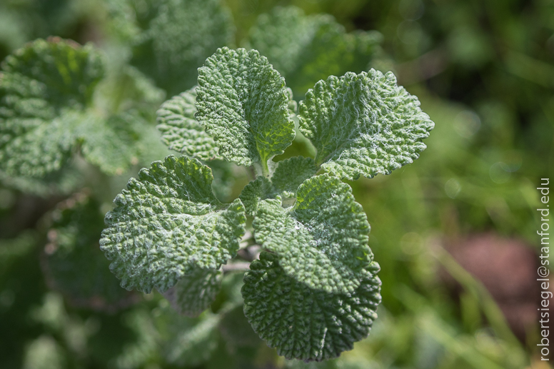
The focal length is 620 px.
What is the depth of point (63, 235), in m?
0.172
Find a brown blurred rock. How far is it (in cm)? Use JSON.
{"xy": [503, 275], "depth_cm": 24.1}
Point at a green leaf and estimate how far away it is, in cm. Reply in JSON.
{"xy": [170, 225], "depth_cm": 12.8}
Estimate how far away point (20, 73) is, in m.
0.161
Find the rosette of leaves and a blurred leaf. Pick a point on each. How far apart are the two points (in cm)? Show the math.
Rosette of leaves: pixel (280, 199), depth: about 13.3 cm
Blurred leaf: pixel (310, 46), depth: about 17.2 cm
Gap in the image plane: about 4.2 cm
Depth gap = 17.2 - 13.3 = 3.9 cm
Total distance = sqrt(gap in the image plane^2 + depth gap^2) = sqrt(4.2^2 + 3.9^2) = 5.7 cm
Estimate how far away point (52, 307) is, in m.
0.221
